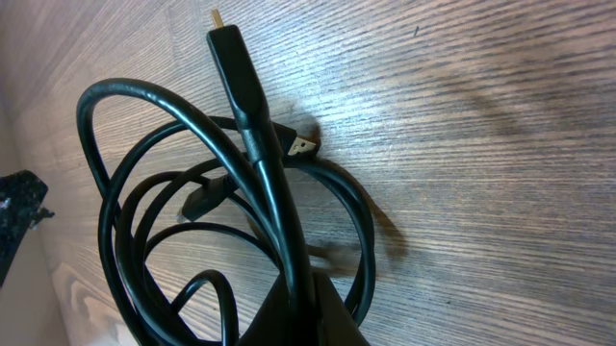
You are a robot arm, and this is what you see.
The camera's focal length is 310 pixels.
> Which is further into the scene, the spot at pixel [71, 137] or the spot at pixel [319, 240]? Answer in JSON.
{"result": "spot at pixel [71, 137]"}
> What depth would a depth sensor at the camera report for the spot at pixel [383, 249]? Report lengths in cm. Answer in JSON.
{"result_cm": 15.5}
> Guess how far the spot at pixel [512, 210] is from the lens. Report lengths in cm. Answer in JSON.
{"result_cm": 11.8}
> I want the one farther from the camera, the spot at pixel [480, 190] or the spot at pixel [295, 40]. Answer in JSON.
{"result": "spot at pixel [295, 40]"}
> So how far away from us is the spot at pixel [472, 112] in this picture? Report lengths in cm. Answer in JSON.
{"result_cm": 12.0}
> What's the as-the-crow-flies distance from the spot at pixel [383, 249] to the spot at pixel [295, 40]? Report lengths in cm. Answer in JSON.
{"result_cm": 11.6}
